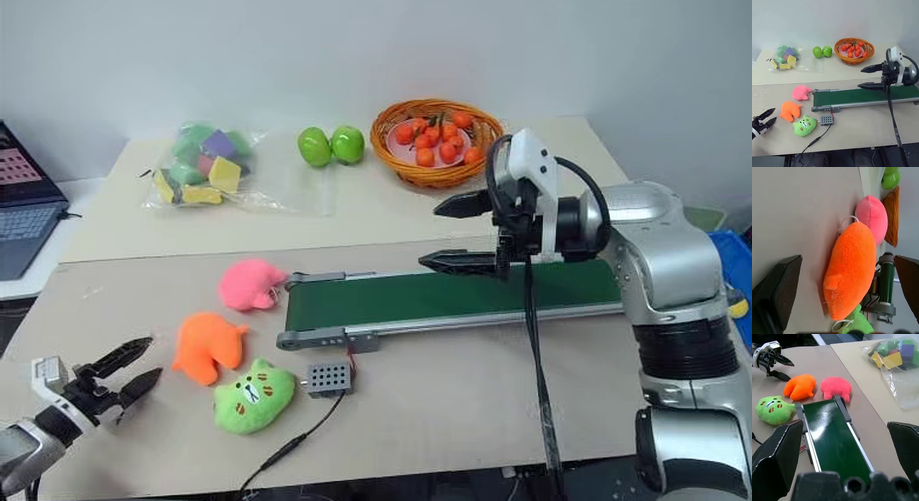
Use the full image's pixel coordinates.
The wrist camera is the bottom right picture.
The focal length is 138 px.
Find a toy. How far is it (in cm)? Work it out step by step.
Location: (800, 387)
Opposite edges: (783, 391), (815, 383)
Apparent size = √((815 − 783)² + (391 − 383)²) = 33 px
Real size ≈ 10.4 cm
Depth = focal length × real size / apparent size = 138 × 10.4 / 33 = 43.5 cm
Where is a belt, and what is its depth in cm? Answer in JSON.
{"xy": [831, 438], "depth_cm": 28.7}
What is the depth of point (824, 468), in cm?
24.4
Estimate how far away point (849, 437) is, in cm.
29.2
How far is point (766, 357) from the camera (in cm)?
41.9
